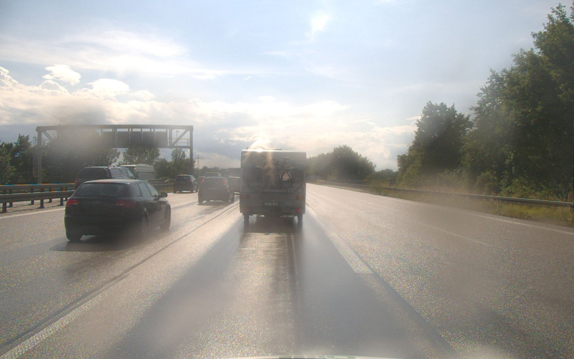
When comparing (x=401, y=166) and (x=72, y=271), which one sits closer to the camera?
(x=72, y=271)

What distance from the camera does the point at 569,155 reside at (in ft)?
81.6

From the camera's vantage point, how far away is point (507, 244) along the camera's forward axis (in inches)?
457

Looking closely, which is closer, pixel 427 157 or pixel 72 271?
pixel 72 271

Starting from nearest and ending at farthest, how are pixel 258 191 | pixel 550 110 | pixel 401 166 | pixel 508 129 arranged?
pixel 258 191, pixel 550 110, pixel 508 129, pixel 401 166

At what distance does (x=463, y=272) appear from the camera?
26.6 ft

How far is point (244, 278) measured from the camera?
7.34 meters

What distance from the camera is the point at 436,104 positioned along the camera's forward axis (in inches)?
1864

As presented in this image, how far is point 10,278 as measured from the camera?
7078mm

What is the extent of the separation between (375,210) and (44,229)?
14.5 m

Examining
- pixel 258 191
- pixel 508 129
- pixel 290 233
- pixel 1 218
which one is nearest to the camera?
pixel 290 233

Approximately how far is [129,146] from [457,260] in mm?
60464

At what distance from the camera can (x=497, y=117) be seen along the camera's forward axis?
103 feet

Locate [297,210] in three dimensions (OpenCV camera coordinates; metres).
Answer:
(0.18, 1.00, 15.23)

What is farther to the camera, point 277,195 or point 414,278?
point 277,195

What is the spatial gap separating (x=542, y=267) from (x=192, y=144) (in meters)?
59.6

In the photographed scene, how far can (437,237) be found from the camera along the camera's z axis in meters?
12.8

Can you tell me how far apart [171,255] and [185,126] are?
57416mm

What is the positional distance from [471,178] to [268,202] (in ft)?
76.5

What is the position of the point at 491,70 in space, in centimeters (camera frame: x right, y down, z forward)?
(1457, -736, 3512)

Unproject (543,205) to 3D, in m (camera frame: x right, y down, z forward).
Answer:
(10.48, 1.13, 20.07)

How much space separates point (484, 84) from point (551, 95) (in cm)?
1383

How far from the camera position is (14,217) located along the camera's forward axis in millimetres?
16935
